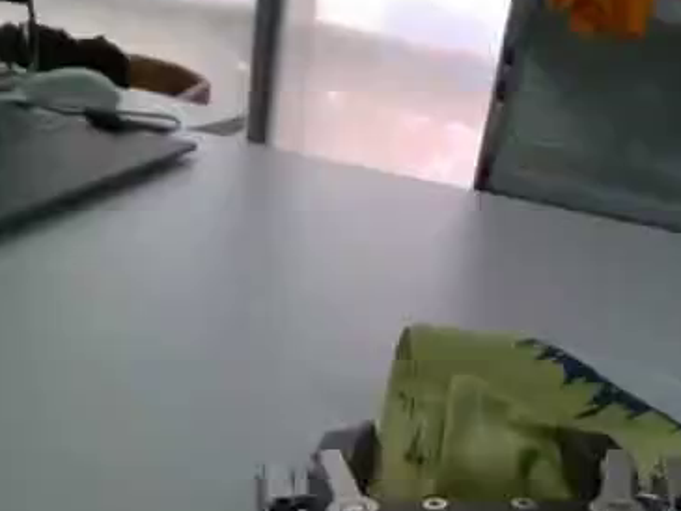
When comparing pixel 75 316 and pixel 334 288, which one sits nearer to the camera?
pixel 75 316

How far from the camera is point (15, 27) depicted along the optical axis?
1.744 meters

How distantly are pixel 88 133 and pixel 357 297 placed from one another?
363 millimetres

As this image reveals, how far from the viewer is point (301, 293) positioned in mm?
353

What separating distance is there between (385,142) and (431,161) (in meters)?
0.150

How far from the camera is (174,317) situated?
307 mm

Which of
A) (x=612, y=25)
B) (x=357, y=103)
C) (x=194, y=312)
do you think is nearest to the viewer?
(x=194, y=312)

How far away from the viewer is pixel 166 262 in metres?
0.372

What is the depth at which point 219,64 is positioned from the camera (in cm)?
195.5

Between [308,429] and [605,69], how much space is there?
144.5cm

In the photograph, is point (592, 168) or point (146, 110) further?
point (592, 168)

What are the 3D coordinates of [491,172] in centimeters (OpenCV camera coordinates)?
(29.8, -16.3, 119.0)

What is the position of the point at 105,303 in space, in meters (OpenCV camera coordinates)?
(-0.111, 0.023, 0.313)

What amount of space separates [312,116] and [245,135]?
0.220m

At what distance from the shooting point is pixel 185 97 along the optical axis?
59.53 inches

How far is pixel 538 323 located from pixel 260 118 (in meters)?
1.676

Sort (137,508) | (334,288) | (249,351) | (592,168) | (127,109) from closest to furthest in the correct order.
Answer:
(137,508)
(249,351)
(334,288)
(127,109)
(592,168)

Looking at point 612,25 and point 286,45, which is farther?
point 286,45

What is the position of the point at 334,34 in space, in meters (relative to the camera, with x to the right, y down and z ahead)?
(-0.008, -0.626, 1.807)

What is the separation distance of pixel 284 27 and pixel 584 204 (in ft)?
3.551

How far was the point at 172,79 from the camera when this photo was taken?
1812 mm

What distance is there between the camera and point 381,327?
323mm

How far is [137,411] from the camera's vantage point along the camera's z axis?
23.3 cm
